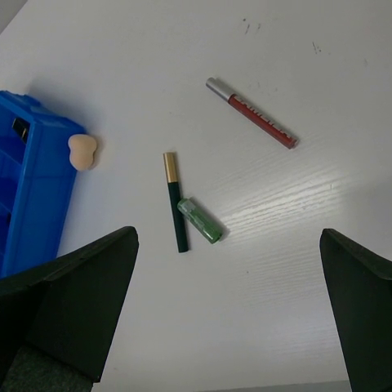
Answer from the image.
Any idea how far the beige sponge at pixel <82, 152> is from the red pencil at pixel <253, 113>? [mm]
Around 279 mm.
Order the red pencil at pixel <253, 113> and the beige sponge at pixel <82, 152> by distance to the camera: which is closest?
That's the red pencil.
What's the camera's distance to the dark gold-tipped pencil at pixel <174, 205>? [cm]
Estimated at 41.3 cm.
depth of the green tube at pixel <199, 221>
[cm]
The green tube at pixel <199, 221> sits about 39.1 cm away.
